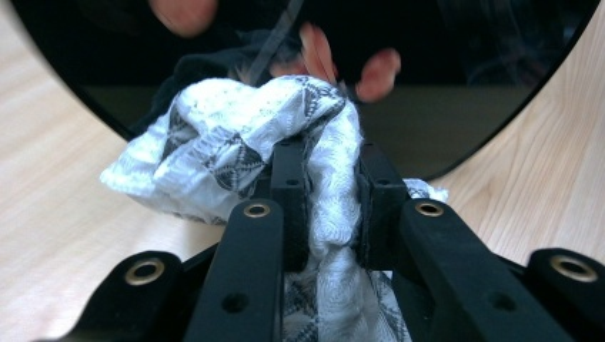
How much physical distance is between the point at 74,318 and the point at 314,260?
124mm

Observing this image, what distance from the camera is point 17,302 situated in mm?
139

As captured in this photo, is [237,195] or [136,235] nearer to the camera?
[237,195]

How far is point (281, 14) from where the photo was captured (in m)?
0.094

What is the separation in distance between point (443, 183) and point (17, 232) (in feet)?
0.751

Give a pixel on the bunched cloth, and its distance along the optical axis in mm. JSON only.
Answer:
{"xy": [236, 134], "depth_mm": 90}

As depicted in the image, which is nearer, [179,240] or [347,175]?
[347,175]

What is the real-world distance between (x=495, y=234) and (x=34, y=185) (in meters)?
0.253

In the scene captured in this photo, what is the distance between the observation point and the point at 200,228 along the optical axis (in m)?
0.160

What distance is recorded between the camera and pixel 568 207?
0.171m

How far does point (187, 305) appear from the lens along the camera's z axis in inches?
2.46

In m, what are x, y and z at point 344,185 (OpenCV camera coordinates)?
(0.012, 0.004, 0.087)

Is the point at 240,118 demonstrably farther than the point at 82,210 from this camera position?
No

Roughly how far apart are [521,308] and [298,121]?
69 mm

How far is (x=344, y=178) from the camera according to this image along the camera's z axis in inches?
3.45

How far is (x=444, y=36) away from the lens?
0.349 ft

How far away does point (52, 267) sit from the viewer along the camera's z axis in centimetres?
14.8

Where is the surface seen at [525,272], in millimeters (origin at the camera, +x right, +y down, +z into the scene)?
(44, 20, 61)
